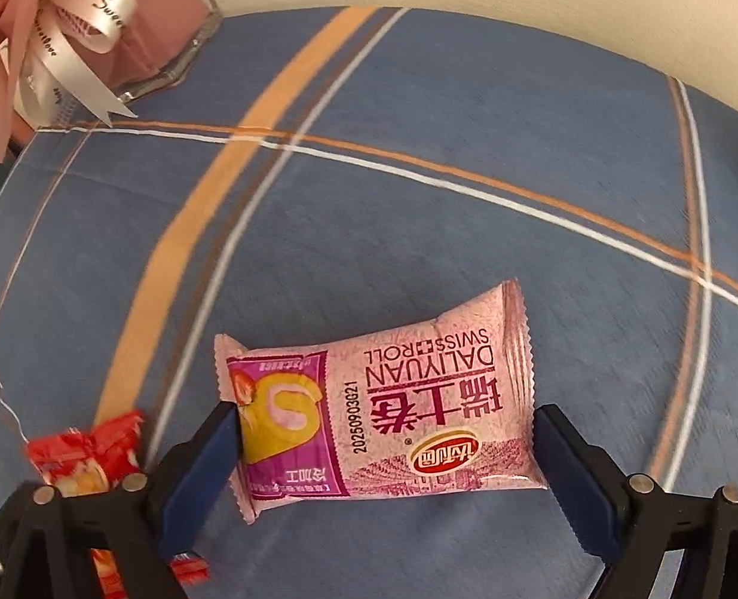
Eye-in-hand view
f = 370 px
Which of the spot at pixel <352, 178> and the spot at pixel <386, 326> is the camera farther from? -> The spot at pixel <352, 178>.
How far from the spot at pixel <222, 177> is the spot at pixel <460, 333>? -> 13.9 centimetres.
distance camera the spot at pixel <460, 333> -> 10.1 centimetres.
Work out how far the spot at pixel <342, 527> is from the spot at pixel <352, 178>. -> 13.7 centimetres.
The spot at pixel <222, 177> further away than the spot at pixel <295, 336>? Return a boolean. -> True
